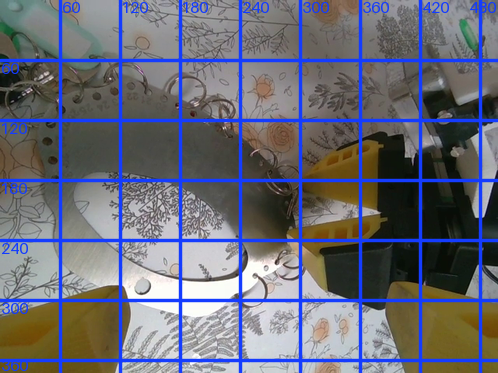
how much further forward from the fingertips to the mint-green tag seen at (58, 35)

About 11.0 centimetres

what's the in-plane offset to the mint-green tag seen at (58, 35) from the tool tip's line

Left by 10.5 centimetres, then up by 7.5 centimetres

